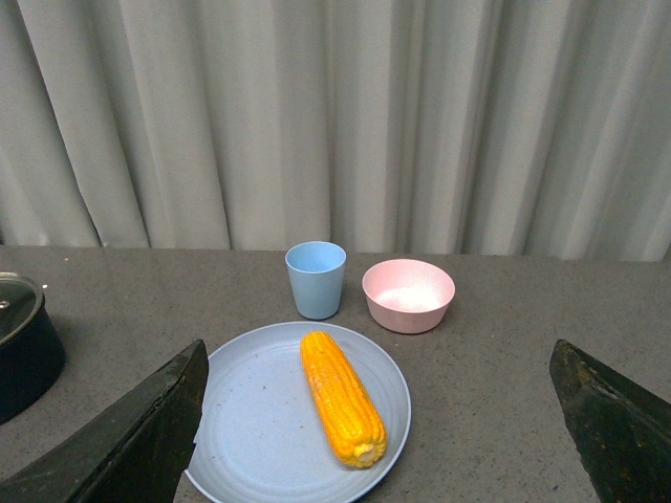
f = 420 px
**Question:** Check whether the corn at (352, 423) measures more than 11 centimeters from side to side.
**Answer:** No.

